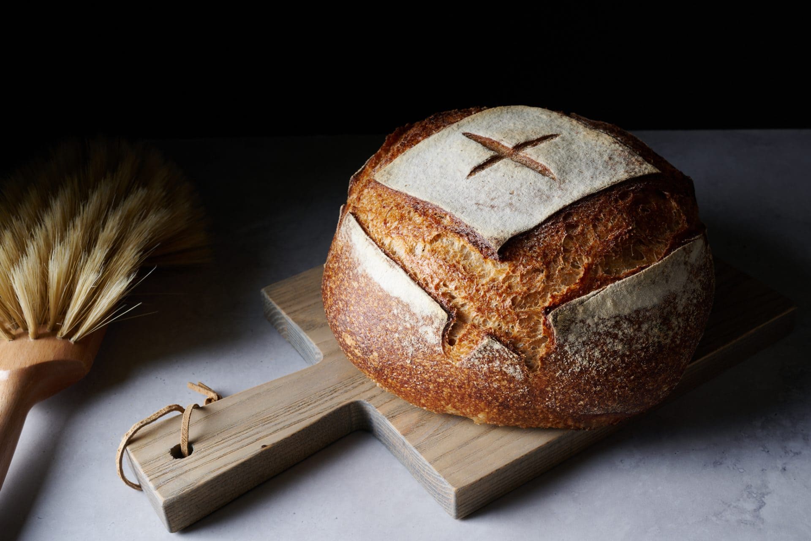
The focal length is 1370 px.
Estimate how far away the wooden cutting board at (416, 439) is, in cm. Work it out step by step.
Opposite edges: (127, 455), (792, 309)
True size ≈ 36.6 cm
Apparent size = √((792 - 127)² + (455 - 309)²) = 681 px
Depth = focal length × true size / apparent size = 1370 × 36.6 / 681 = 73.6 cm
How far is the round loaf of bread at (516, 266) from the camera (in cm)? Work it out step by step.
Opposite edges: (323, 268), (713, 268)
True size ≈ 20.4 cm
Apparent size = 713 - 323 = 390 px
Depth = focal length × true size / apparent size = 1370 × 20.4 / 390 = 71.7 cm
